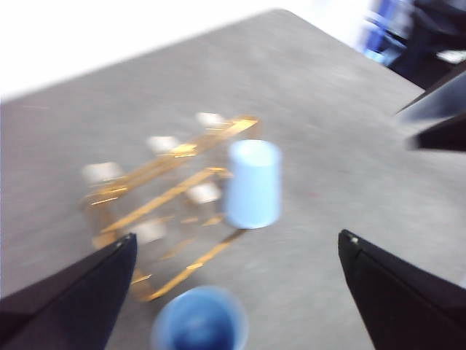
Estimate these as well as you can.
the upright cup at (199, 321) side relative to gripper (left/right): left
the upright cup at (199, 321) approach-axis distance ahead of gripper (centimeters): 18.8
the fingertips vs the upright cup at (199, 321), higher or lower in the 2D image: higher
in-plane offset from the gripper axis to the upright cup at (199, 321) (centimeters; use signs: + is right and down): [-4.6, 22.3]
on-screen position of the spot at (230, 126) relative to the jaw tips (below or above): above
